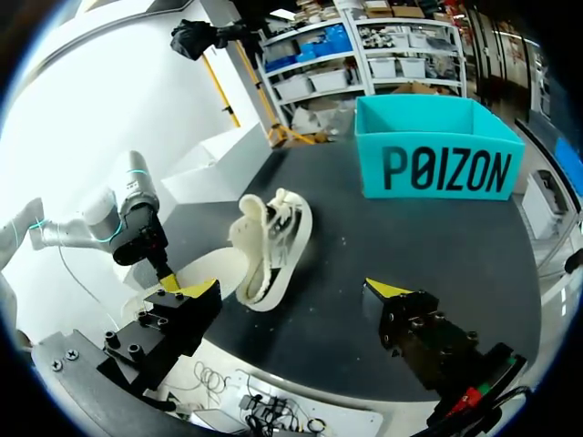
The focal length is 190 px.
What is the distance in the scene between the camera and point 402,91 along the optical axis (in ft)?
4.054

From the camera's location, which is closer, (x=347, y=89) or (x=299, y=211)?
(x=299, y=211)

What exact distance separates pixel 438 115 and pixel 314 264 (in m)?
0.562

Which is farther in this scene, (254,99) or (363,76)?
(254,99)

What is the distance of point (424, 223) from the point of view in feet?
1.019

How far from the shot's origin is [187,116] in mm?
1454

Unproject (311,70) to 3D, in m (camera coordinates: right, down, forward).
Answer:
(0.222, -1.718, 1.798)

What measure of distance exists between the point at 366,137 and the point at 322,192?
0.642 ft

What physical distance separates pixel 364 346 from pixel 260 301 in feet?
0.584

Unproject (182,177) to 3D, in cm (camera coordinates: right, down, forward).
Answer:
(-38.2, -13.4, 58.0)

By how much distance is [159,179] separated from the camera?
133.5cm

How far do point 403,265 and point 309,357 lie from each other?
0.210m

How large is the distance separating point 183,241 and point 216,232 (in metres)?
0.143

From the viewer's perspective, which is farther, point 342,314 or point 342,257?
point 342,257

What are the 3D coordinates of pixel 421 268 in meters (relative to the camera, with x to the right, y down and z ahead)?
(0.212, 0.087, 0.260)

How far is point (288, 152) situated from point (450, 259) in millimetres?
622

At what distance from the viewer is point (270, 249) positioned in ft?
0.981

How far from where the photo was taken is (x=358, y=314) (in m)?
0.253

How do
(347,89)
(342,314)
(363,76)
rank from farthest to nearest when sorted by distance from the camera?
(347,89), (363,76), (342,314)

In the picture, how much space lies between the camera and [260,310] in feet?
0.998

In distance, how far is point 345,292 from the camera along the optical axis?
28.6 centimetres

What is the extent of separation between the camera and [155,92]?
1111 millimetres

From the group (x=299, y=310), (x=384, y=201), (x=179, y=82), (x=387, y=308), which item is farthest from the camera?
(x=179, y=82)
